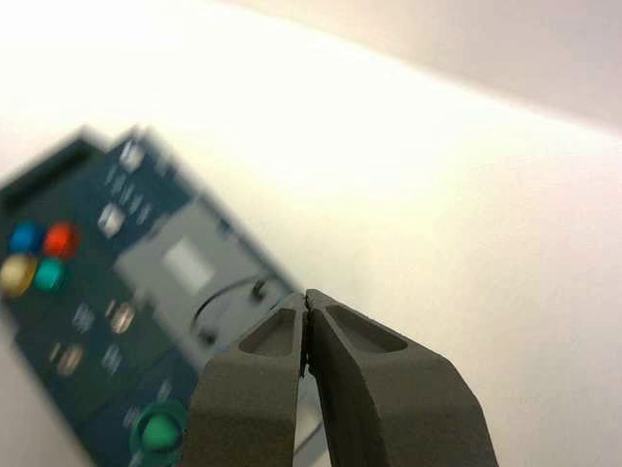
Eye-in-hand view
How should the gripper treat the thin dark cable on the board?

Grip it gently near its plug end and avoid yanking on the cable itself.

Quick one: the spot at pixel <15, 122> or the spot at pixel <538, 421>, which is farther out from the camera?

the spot at pixel <15, 122>

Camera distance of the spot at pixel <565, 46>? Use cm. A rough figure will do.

approx. 54 cm

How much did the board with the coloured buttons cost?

Can't tell from the photo.

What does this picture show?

A blurry view past a dark two-fingered gripper shows a dark board with coloured round buttons, a grey panel and a short cable, lying on a bright white surface.

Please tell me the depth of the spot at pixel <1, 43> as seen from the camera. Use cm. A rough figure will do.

approx. 57 cm

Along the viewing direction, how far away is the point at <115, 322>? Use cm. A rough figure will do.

approx. 35 cm

